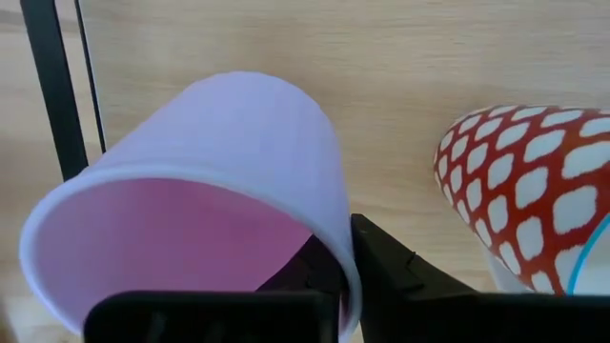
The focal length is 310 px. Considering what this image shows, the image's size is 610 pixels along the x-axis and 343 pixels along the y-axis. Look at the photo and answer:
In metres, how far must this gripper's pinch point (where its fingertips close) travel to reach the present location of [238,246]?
0.045

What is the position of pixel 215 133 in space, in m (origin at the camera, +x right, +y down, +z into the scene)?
(-0.023, -0.010, 0.078)

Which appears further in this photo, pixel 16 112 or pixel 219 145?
pixel 16 112

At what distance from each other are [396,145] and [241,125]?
127 mm

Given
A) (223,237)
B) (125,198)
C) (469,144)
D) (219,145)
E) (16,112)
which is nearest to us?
(219,145)

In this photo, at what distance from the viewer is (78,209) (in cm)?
8.6

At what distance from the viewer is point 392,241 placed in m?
0.081

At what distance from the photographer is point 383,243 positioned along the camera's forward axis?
0.080 m

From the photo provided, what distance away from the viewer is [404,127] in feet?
0.610

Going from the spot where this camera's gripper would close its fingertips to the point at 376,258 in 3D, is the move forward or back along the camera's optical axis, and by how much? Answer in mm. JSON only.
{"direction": "back", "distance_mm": 39}

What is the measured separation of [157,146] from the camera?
71 millimetres

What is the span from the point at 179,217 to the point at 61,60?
7.6 cm

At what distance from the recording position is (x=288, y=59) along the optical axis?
162mm

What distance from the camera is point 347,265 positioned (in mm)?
73

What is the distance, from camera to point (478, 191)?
0.443 feet

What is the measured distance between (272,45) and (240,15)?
0.020 meters

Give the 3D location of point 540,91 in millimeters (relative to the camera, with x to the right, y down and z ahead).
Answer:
(147, -52, 192)

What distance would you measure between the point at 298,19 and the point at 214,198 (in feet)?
0.322

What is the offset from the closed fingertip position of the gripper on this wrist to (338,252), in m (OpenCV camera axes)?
(-0.003, -0.001, -0.037)

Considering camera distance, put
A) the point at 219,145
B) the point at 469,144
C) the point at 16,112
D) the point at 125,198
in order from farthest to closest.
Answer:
1. the point at 16,112
2. the point at 469,144
3. the point at 125,198
4. the point at 219,145

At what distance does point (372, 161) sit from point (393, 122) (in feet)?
0.087

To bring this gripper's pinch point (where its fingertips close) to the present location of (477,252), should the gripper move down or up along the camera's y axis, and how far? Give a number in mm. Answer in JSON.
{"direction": "down", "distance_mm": 41}

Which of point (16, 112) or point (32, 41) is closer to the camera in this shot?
point (32, 41)

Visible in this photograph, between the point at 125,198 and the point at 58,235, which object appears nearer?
the point at 58,235

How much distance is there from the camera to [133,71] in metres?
0.152

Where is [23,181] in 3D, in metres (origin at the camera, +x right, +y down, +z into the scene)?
(-0.186, 0.004, 0.200)
